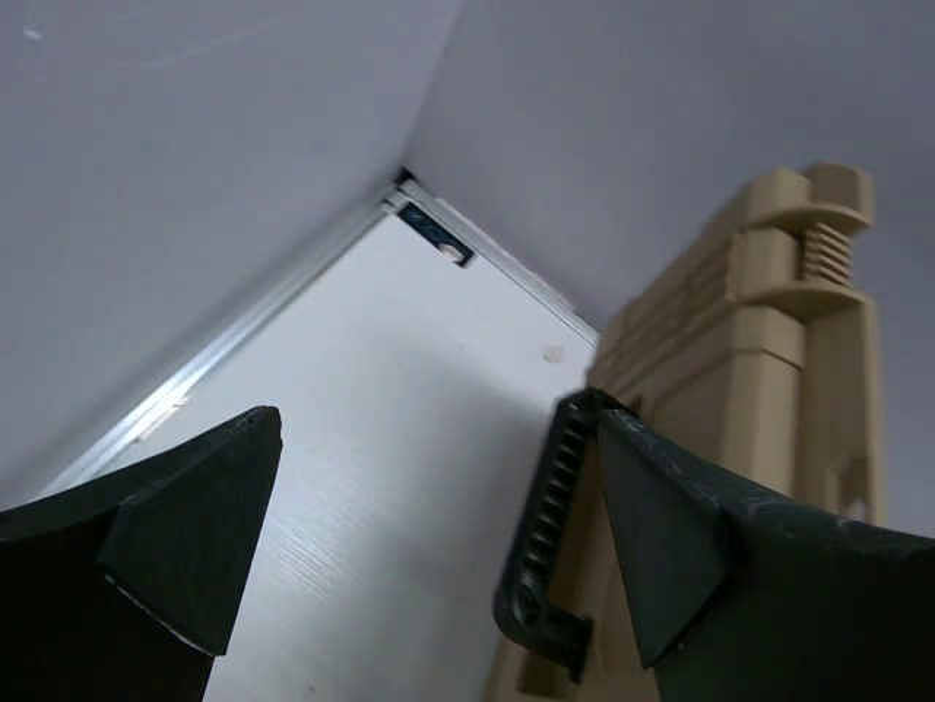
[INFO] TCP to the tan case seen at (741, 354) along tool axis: 8 centimetres
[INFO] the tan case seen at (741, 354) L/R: right
